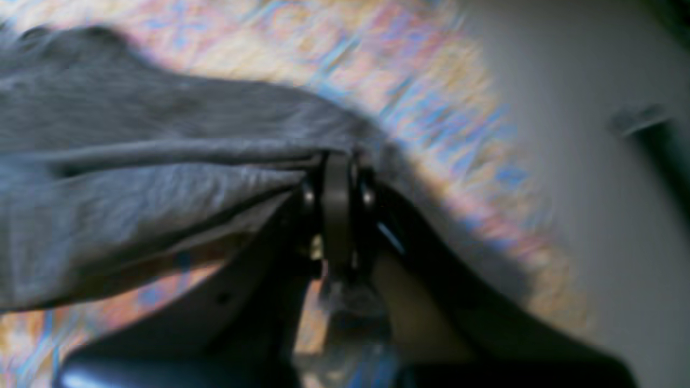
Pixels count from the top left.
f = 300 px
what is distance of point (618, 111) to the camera Somewhere near 0.363 meters.
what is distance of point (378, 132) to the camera Somewhere near 0.283 meters.
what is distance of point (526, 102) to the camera Somewhere near 0.341 meters.
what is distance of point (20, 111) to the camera Somewhere near 0.211 meters.
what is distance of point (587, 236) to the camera Somewhere near 0.290 meters.
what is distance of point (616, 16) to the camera Somewhere near 0.452 meters.
